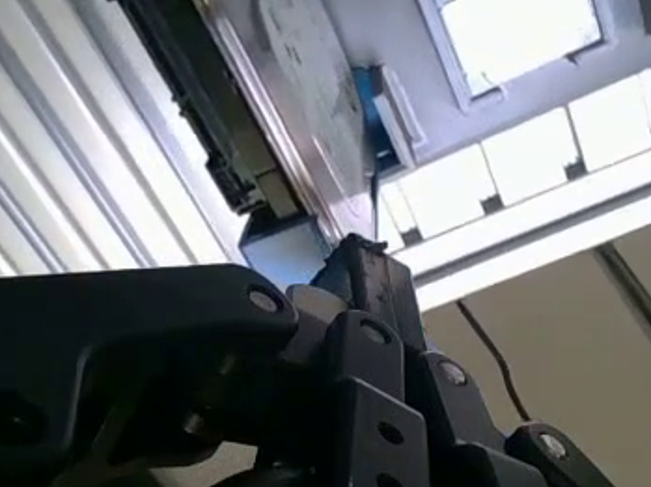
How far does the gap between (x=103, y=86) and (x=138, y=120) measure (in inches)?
0.75

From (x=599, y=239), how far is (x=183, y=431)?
0.939 feet

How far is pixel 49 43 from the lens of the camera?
1.014 feet

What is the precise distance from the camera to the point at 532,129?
321 mm

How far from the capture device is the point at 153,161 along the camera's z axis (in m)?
0.331

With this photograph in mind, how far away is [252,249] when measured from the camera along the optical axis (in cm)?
17.1

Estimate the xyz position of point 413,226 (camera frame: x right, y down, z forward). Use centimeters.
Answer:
(4.1, -0.7, 34.4)

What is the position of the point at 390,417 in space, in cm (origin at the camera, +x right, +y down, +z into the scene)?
(0.8, 2.2, 9.2)

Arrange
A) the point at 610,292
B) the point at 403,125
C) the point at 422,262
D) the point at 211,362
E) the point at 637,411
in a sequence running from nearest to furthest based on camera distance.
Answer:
1. the point at 211,362
2. the point at 403,125
3. the point at 422,262
4. the point at 610,292
5. the point at 637,411

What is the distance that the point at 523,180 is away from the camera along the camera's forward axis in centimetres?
33.1

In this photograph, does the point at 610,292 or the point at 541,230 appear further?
the point at 610,292

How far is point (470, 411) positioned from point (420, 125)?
8.54 inches

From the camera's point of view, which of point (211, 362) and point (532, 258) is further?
point (532, 258)

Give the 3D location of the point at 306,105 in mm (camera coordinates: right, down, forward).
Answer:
(-5, -35, 196)

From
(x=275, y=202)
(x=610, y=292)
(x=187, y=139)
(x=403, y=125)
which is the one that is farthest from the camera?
(x=610, y=292)

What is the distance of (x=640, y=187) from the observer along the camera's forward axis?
0.335 meters

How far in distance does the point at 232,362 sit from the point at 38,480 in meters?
0.037

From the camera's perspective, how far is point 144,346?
88 mm

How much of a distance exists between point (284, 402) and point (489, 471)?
3.1cm

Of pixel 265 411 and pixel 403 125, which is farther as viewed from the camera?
pixel 403 125

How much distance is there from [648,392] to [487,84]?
126.9 cm

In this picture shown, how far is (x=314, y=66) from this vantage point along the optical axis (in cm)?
22.9

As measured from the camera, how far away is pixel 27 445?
0.218 ft
